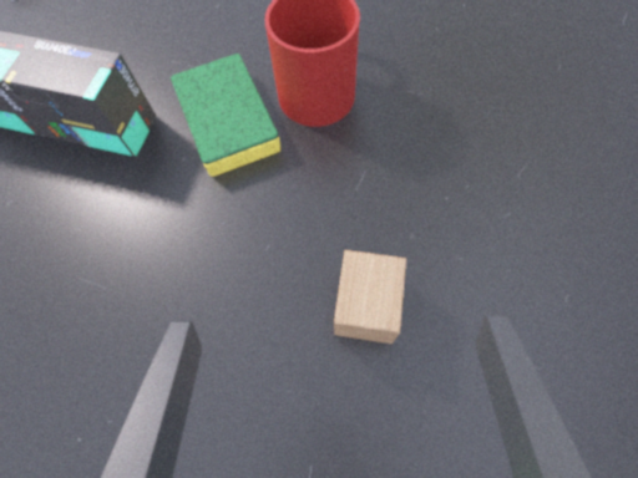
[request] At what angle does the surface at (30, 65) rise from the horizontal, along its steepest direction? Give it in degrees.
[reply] 0°
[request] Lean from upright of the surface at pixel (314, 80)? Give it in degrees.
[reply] 0°
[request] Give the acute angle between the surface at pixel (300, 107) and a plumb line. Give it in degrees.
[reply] 0°
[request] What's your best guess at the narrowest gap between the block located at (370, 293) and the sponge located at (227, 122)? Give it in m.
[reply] 0.13 m
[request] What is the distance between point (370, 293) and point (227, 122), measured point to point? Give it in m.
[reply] 0.21 m
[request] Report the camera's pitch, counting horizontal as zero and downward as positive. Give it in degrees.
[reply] 67°
